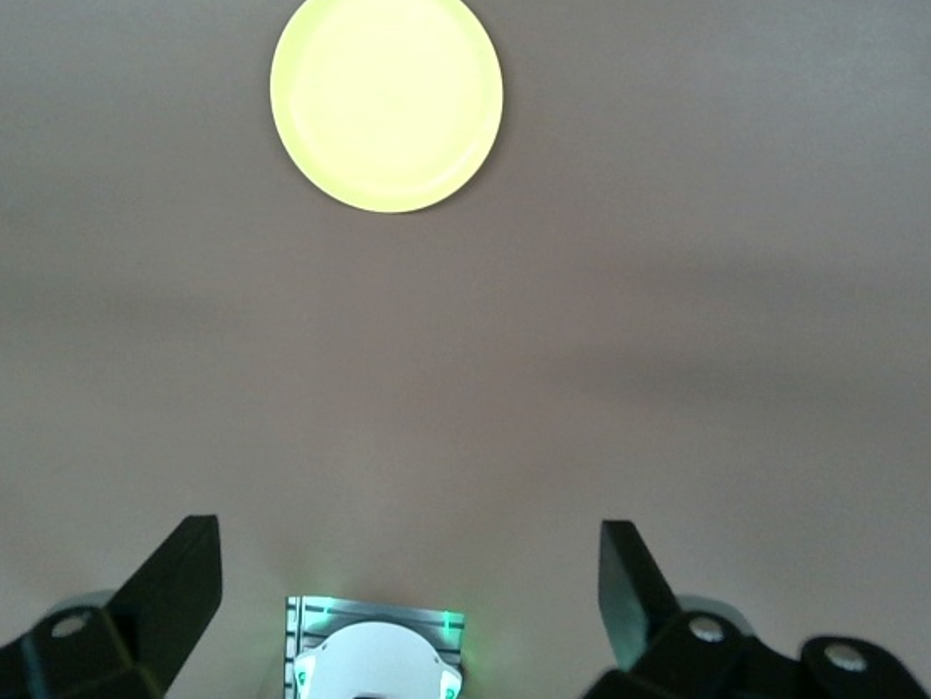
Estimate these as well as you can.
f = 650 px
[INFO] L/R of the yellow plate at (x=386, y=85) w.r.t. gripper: Left.
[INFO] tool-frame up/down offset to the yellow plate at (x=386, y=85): 7.5 in up.
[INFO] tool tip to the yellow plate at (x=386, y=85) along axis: 15.1 in.
